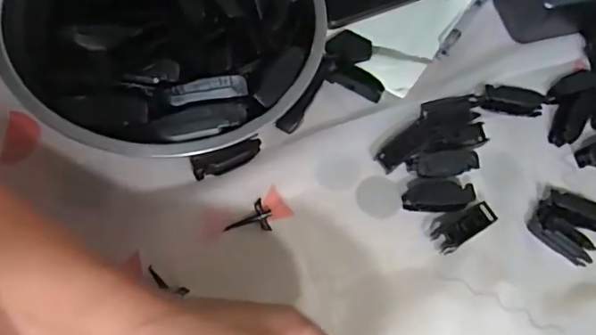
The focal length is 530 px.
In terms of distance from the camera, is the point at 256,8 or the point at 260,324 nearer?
the point at 260,324

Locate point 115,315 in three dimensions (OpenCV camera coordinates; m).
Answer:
(-0.076, 0.062, 0.224)

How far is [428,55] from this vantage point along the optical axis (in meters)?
0.42

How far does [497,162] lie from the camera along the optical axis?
0.39 m

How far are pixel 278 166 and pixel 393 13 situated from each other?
0.16m

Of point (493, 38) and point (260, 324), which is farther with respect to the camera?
point (493, 38)

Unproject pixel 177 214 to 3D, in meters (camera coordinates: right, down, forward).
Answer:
(-0.079, 0.031, 0.349)

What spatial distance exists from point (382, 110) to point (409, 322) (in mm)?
150

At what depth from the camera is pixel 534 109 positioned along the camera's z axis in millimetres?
412

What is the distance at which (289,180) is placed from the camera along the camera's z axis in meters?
0.36

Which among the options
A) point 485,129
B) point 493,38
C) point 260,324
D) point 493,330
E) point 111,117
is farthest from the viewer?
point 493,38

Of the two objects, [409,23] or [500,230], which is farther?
[409,23]

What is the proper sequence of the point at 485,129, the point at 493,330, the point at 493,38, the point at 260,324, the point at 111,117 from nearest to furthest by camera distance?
the point at 260,324
the point at 111,117
the point at 493,330
the point at 485,129
the point at 493,38

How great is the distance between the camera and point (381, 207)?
37.2 centimetres

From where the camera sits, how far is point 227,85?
1.066 ft

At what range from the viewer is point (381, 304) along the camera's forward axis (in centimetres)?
34.6

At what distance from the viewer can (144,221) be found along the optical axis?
1.138ft

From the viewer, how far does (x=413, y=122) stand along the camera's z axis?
1.275ft

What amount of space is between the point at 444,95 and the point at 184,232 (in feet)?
0.71

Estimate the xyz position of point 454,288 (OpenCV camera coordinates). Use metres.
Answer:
(0.103, 0.079, 0.349)

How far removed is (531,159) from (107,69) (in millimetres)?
306

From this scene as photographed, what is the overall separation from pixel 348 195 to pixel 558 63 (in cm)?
21.8

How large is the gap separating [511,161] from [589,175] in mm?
65
